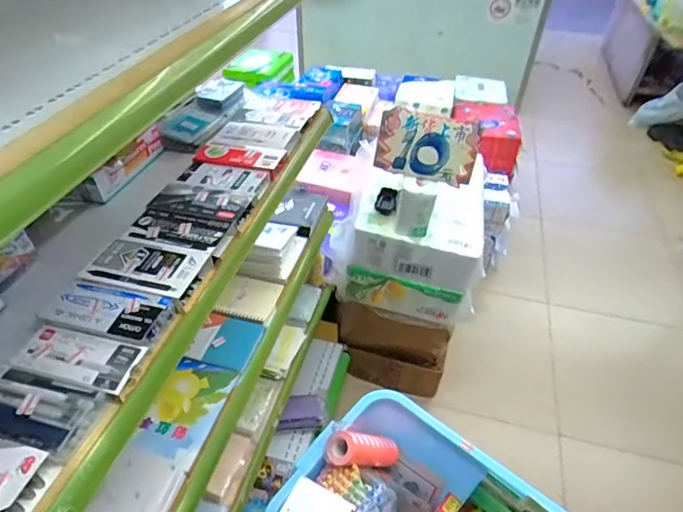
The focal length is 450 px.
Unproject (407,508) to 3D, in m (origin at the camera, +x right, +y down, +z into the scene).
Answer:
(0.126, 0.484, 0.871)

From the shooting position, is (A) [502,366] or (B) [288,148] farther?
(A) [502,366]

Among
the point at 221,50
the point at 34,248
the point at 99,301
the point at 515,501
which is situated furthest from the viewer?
the point at 515,501

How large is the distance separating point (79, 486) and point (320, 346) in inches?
46.22

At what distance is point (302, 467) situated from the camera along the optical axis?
755 millimetres

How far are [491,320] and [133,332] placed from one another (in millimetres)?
1639

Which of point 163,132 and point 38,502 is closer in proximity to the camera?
point 38,502

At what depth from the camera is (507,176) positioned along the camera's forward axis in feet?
6.510

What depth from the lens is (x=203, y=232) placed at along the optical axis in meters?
0.651

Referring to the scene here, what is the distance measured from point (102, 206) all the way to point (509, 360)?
1.560m

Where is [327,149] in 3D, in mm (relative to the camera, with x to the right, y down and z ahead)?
(-54, -417, 1775)

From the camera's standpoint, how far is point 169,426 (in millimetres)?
747

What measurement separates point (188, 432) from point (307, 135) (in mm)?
578

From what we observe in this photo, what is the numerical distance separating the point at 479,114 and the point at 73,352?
2.144 m

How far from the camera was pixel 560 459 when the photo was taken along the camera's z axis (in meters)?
1.509

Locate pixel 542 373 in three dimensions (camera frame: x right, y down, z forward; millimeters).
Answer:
(782, 455, 1765)

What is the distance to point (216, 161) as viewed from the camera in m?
0.791

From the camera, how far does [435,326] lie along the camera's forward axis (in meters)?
1.381

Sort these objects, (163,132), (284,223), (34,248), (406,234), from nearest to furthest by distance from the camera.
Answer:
(34,248), (163,132), (284,223), (406,234)

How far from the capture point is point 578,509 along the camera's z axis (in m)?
1.487

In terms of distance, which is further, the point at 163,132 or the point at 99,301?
the point at 163,132

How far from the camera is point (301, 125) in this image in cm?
88.4

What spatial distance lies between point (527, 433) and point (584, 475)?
0.203 m
